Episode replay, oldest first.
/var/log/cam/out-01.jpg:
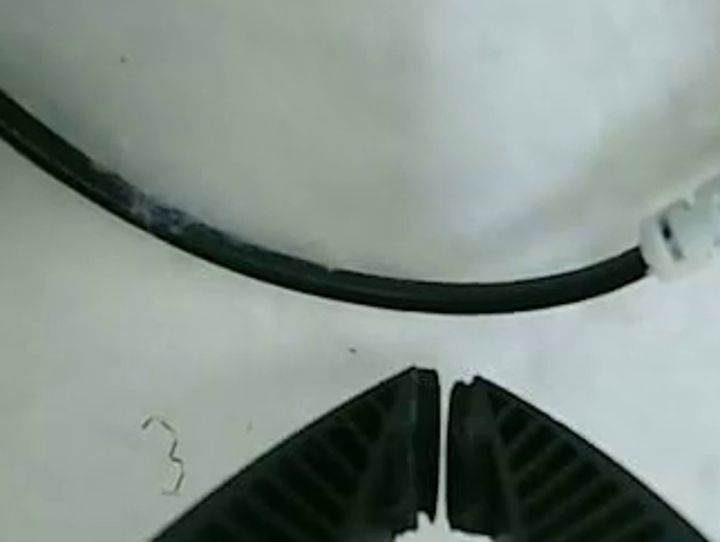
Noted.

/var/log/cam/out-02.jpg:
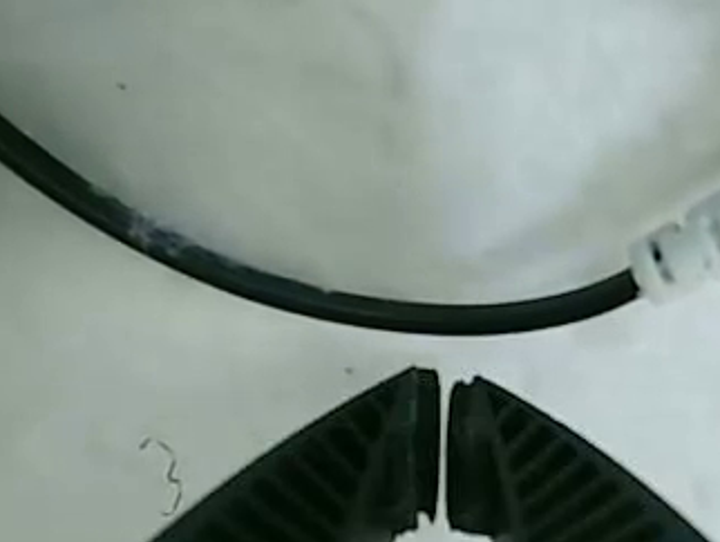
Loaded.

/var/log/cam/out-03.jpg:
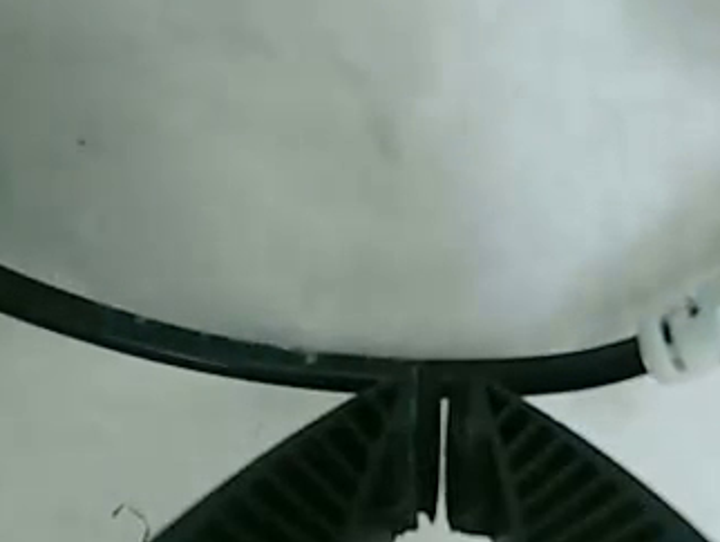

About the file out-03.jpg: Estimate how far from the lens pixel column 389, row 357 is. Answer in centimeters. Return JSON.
{"estimate_cm": 16.1}
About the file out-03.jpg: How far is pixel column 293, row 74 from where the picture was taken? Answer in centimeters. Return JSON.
{"estimate_cm": 13.8}
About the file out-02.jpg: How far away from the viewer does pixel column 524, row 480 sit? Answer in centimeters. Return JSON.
{"estimate_cm": 10.8}
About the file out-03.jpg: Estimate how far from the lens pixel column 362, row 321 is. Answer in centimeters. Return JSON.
{"estimate_cm": 15.9}
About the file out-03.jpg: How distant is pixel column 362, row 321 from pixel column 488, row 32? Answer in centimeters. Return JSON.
{"estimate_cm": 5.0}
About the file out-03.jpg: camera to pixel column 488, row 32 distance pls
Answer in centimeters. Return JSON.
{"estimate_cm": 13.1}
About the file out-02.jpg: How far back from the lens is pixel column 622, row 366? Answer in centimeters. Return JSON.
{"estimate_cm": 14.2}
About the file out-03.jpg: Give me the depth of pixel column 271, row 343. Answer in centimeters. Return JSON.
{"estimate_cm": 16.2}
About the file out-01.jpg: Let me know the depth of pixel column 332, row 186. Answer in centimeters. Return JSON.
{"estimate_cm": 13.7}
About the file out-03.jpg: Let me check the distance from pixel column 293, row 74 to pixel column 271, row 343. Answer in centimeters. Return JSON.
{"estimate_cm": 4.5}
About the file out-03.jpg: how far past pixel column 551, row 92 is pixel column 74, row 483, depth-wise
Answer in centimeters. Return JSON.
{"estimate_cm": 3.3}
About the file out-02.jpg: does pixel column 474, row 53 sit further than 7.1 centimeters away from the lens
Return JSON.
{"estimate": true}
